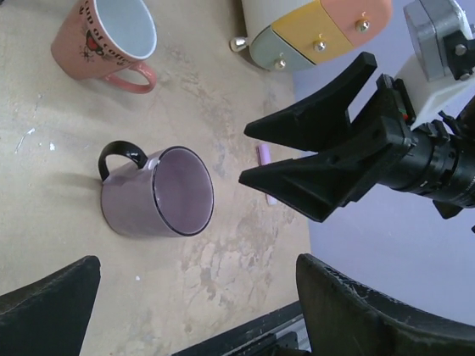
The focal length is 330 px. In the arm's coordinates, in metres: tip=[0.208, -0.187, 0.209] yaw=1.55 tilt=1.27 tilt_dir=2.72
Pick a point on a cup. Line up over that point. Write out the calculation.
Cup: at (106, 37)
Going straight down, the gripper lands at: (8, 272)
Error right in the image ~ 0.012 m
Error up in the image ~ 0.188 m
Image right, in the arm's axes = (cos(yaw), sin(yaw)) = (cos(1.55), sin(1.55)) = (0.021, 1.000)
Image up, in the arm's axes = (-sin(yaw), cos(yaw)) = (-1.000, 0.021)
Move = error right * image right + error up * image up = 0.012 * (0.021, 1.000) + 0.188 * (-1.000, 0.021) = (-0.188, 0.016) m
Goal = tip + move = (0.208, -0.187) + (-0.188, 0.016) = (0.020, -0.171) m
Distance to move = sqrt((-0.188)**2 + 0.016**2) = 0.189 m
Lined up to begin with (within 0.02 m)? 0.189 >= 0.02, so no
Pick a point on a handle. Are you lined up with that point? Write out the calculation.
Handle: at (125, 148)
Going straight down, the gripper lands at: (8, 272)
Error right in the image ~ 0.051 m
Error up in the image ~ 0.107 m
Image right, in the arm's axes = (cos(yaw), sin(yaw)) = (cos(1.55), sin(1.55)) = (0.021, 1.000)
Image up, in the arm's axes = (-sin(yaw), cos(yaw)) = (-1.000, 0.021)
Move = error right * image right + error up * image up = 0.051 * (0.021, 1.000) + 0.107 * (-1.000, 0.021) = (-0.106, 0.053) m
Goal = tip + move = (0.208, -0.187) + (-0.106, 0.053) = (0.102, -0.134) m
Distance to move = sqrt((-0.106)**2 + 0.053**2) = 0.119 m
Lined up (within 0.02 m)? 0.119 >= 0.02, so no
